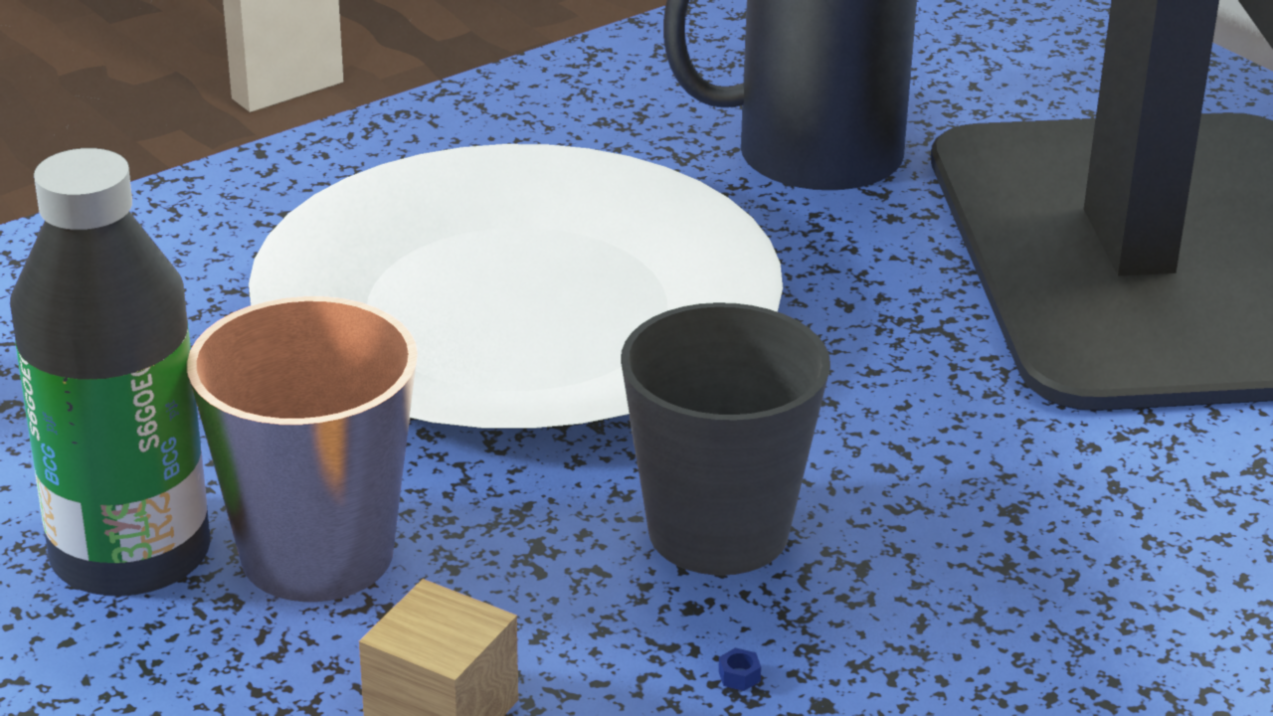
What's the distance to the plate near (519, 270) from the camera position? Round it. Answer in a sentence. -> I'd say 41 in.
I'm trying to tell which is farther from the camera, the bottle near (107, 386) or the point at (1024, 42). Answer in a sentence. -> It would be the point at (1024, 42).
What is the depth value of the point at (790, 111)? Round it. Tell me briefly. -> Approximately 43 in.
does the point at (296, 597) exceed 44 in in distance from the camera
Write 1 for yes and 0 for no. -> 0
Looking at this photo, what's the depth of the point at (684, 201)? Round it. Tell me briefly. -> About 42 in from the camera.
